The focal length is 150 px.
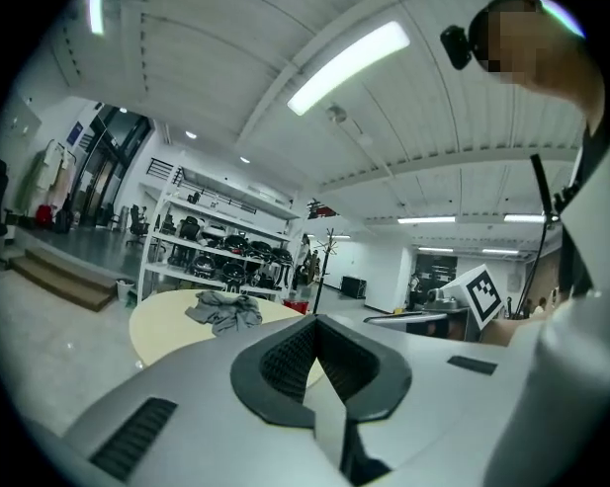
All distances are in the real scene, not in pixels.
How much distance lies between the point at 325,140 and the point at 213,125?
182.2 cm

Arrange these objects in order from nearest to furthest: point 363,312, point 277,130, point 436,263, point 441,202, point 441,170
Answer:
point 441,170 < point 277,130 < point 441,202 < point 363,312 < point 436,263

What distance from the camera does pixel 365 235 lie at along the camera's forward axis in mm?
5326

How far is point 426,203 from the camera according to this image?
2544mm

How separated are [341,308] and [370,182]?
3495 millimetres

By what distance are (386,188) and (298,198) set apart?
5.747ft

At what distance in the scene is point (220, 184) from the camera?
1.71 metres

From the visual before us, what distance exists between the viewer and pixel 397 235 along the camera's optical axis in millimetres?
4483

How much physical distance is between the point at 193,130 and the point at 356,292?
5770mm

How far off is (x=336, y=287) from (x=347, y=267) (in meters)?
0.98

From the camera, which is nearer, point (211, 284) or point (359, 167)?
point (211, 284)

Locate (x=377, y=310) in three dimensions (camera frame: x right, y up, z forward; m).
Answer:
(2.450, -2.312, 4.519)

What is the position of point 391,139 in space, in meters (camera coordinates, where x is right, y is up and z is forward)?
(1.099, 1.357, 1.533)

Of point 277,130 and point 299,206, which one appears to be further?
point 299,206

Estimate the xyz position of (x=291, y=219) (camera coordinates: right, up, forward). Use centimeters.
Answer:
(-25.6, 43.8, 272.4)

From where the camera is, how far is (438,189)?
78.64 inches

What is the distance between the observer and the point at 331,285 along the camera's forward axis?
19.690 feet

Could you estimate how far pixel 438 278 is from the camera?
15.302 feet

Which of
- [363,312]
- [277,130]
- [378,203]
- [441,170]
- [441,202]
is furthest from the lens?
[363,312]

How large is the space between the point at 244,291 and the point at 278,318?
127.3 centimetres

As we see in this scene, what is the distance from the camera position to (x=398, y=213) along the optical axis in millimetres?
3386

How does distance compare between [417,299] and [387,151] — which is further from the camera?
[417,299]

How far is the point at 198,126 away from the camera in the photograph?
1706 mm
